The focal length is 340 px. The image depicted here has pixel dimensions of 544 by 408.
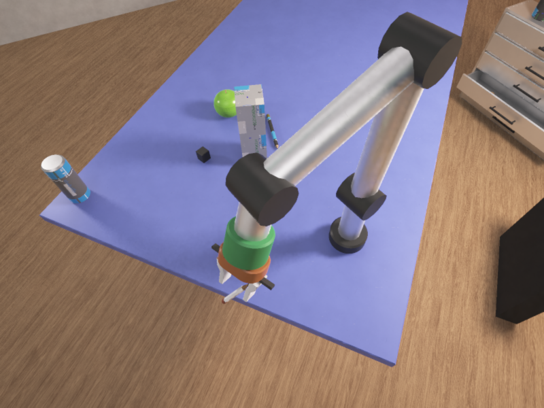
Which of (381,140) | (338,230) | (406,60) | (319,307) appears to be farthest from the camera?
(338,230)

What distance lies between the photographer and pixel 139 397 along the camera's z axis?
4.183 feet

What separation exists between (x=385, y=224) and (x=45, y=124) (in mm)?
2240

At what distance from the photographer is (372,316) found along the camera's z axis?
0.691m

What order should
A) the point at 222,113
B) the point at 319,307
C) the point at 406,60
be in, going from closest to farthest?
the point at 406,60
the point at 319,307
the point at 222,113

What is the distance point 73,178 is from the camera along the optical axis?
2.650 feet

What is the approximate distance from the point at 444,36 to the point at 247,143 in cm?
54.2

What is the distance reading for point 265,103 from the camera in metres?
1.073

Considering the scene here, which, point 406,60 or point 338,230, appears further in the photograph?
point 338,230

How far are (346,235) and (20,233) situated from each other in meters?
1.721

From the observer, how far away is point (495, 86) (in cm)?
203.2

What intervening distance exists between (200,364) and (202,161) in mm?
861

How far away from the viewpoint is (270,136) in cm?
98.8

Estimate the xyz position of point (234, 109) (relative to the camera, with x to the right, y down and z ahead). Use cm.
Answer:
(-10.9, -28.0, 99.2)

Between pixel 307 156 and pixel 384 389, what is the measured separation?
121.4 centimetres

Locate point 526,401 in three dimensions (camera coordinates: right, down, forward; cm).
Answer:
(93.8, 72.8, 123.8)

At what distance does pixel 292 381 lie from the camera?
1.292 metres

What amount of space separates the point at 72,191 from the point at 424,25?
0.816m

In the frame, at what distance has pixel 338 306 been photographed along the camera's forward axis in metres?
0.704

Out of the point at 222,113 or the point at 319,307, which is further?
the point at 222,113

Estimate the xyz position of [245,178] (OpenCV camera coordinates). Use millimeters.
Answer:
(-33, -31, 408)

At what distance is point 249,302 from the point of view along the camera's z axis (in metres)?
0.713
